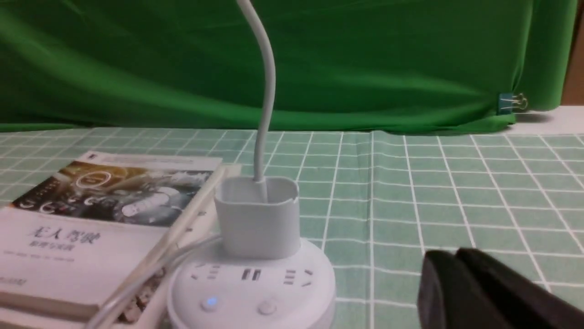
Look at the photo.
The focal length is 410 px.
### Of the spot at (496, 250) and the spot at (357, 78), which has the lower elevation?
the spot at (496, 250)

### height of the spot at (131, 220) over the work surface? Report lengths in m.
about 0.035 m

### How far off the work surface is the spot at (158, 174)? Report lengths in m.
about 0.035 m

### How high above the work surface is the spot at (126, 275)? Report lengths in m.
about 0.037 m

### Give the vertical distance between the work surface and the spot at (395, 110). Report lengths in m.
about 0.027 m

